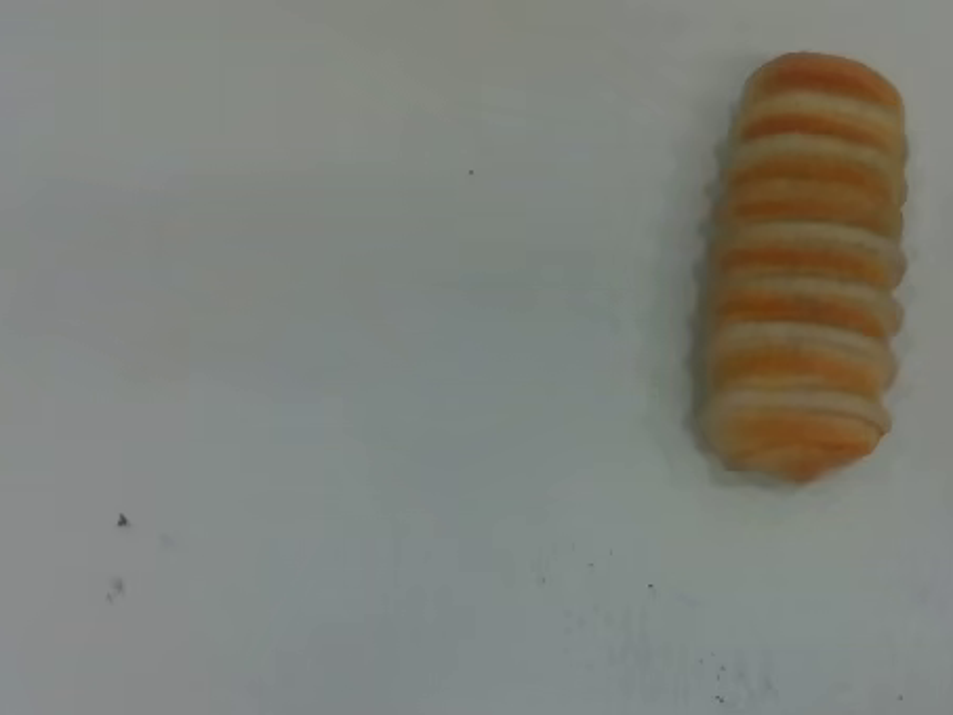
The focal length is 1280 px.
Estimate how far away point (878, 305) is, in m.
0.408
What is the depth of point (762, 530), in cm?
41.9
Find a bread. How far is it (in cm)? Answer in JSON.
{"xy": [804, 266], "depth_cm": 40.8}
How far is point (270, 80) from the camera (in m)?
0.437
